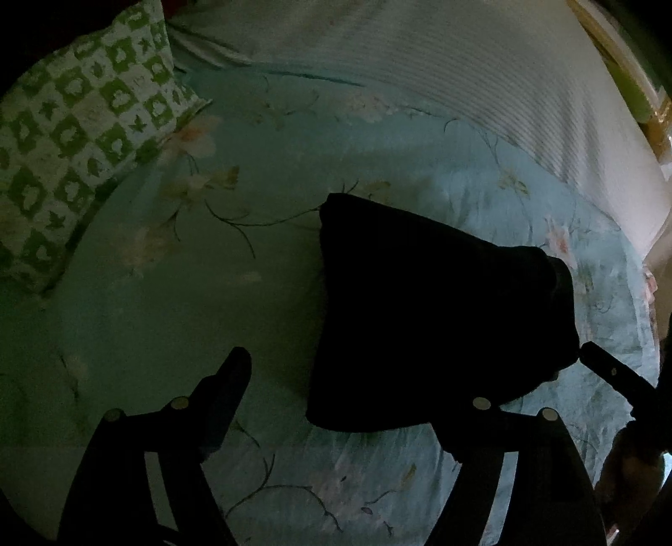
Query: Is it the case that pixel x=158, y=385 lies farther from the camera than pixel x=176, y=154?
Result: nope
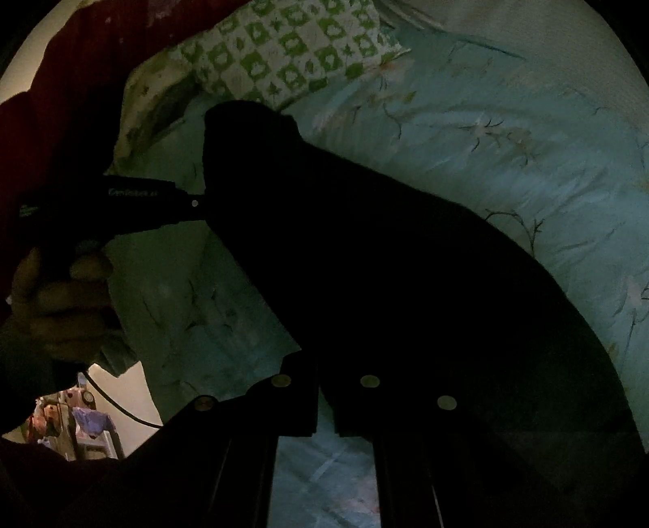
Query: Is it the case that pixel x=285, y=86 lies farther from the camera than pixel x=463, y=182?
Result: yep
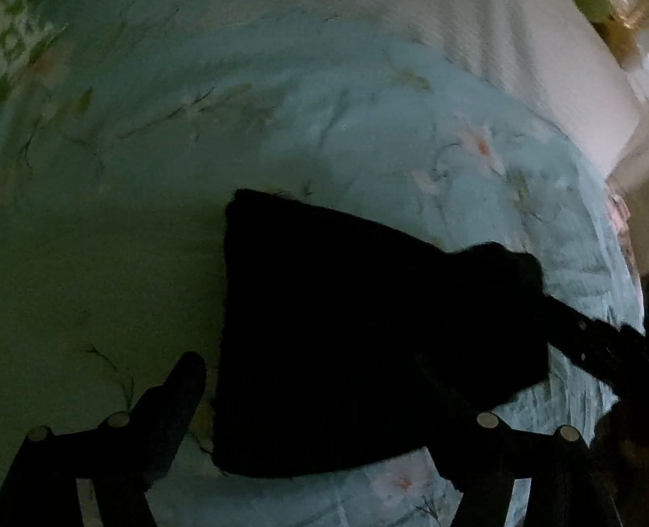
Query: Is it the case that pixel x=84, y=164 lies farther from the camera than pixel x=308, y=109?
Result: nope
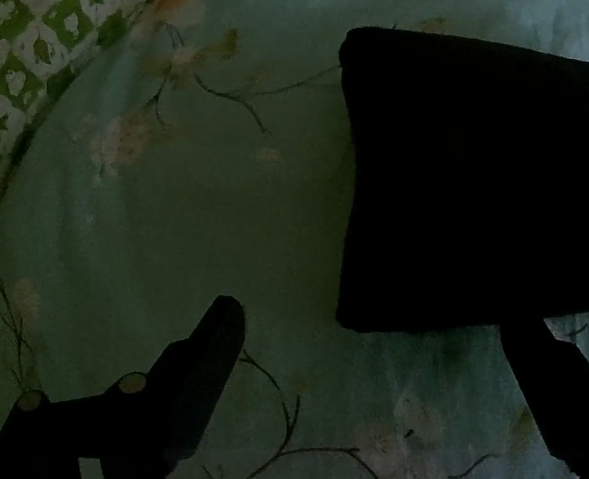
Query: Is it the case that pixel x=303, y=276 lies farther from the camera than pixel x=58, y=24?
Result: nope
